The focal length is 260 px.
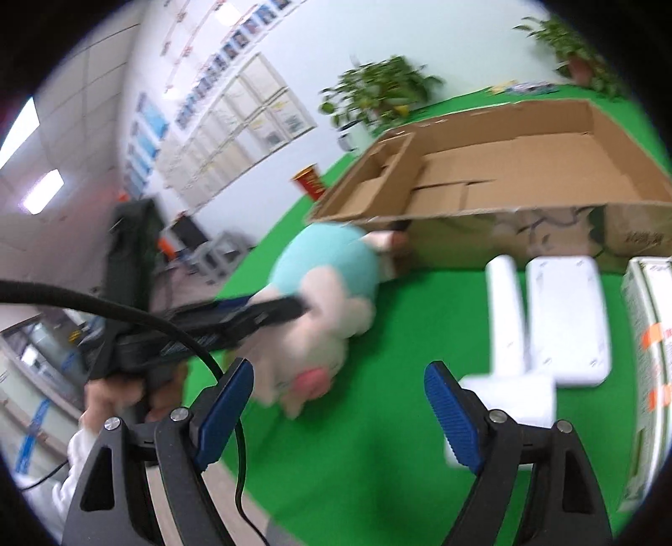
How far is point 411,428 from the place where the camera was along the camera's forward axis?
0.180 meters

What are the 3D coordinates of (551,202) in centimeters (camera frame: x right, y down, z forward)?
(26.8, -11.4, 23.0)

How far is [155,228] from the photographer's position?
152 millimetres

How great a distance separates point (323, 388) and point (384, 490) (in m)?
0.104

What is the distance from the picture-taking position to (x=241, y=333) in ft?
0.549

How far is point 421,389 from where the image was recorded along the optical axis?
20.0 centimetres

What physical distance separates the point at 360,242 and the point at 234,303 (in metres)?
0.132

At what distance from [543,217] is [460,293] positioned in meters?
0.114

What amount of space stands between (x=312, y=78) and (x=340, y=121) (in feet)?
1.590

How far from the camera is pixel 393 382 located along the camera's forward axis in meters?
0.218

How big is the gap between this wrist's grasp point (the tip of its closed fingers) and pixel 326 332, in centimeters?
8.3

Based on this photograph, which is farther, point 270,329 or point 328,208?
point 328,208

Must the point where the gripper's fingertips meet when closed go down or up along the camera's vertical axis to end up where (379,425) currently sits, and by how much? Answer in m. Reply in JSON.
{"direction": "down", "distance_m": 0.075}

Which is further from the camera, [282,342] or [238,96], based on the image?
[238,96]

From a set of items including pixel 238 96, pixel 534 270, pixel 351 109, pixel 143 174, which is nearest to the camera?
pixel 534 270

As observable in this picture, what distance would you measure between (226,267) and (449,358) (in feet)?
10.437

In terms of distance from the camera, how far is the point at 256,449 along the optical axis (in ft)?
0.783

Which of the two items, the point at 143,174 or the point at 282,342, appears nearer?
the point at 282,342

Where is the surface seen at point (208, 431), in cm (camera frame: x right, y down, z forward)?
(-4.2, 4.4, 6.7)

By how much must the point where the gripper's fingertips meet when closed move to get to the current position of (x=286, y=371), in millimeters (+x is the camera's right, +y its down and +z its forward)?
(-44, 29, 75)

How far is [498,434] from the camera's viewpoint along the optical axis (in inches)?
2.41

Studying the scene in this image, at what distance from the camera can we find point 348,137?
2.474ft

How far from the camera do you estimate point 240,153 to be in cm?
195.4

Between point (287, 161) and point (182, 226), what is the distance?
2505 millimetres

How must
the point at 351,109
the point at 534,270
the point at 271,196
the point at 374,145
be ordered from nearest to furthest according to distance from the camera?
the point at 534,270, the point at 374,145, the point at 351,109, the point at 271,196

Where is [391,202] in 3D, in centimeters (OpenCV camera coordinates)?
(7.8, -13.3, 36.1)

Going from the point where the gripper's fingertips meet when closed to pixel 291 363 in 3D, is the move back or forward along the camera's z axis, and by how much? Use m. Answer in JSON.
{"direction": "forward", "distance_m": 0.073}
